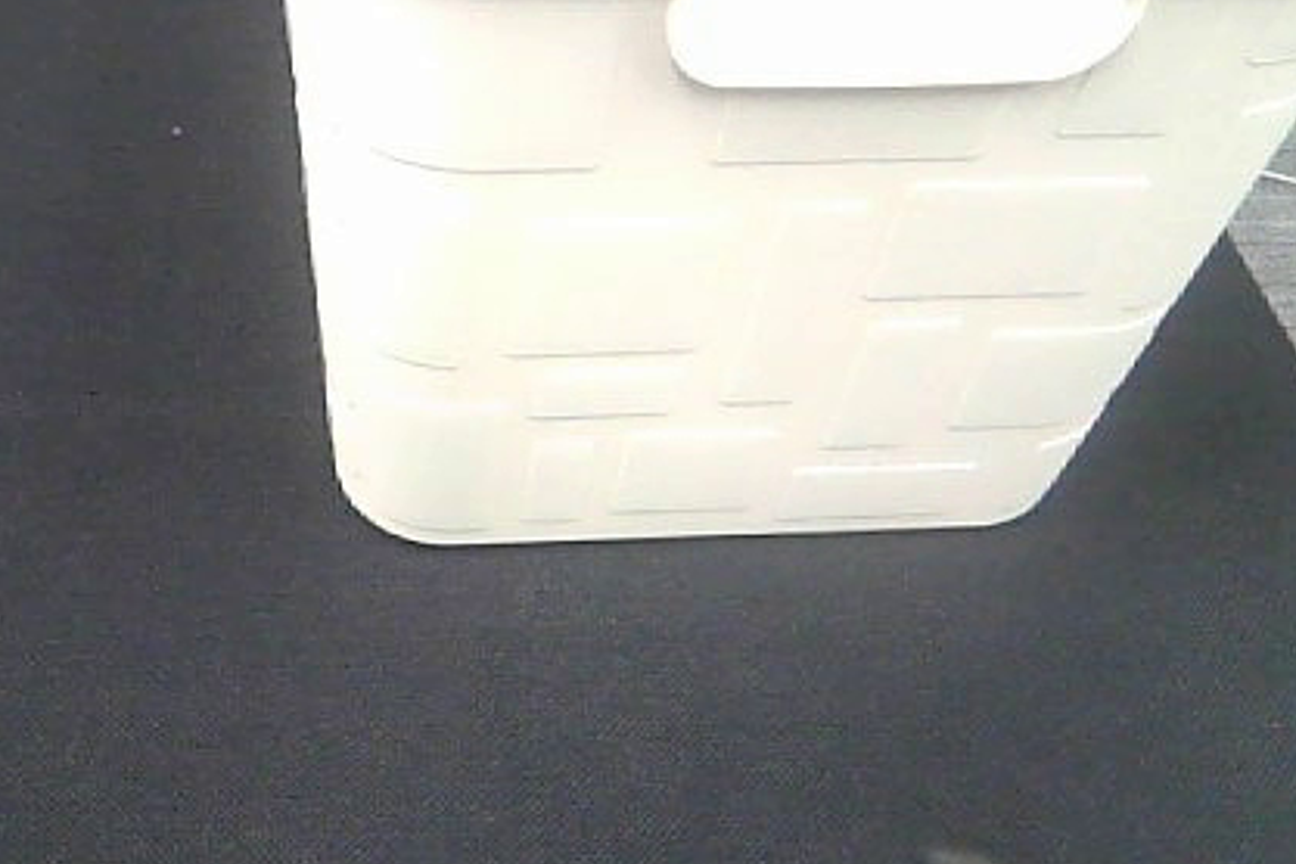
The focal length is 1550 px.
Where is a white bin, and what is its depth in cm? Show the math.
Pixel: (759, 212)
Endpoints: (309, 208), (1238, 208)
Apparent size = 1238 - 309 = 929 px
Physical size ≈ 19.4 cm
Depth = focal length * physical size / apparent size = 1550 * 19.4 / 929 = 32.4 cm
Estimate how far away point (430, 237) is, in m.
0.32
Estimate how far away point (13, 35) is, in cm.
54.2
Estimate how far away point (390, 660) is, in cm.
39.0
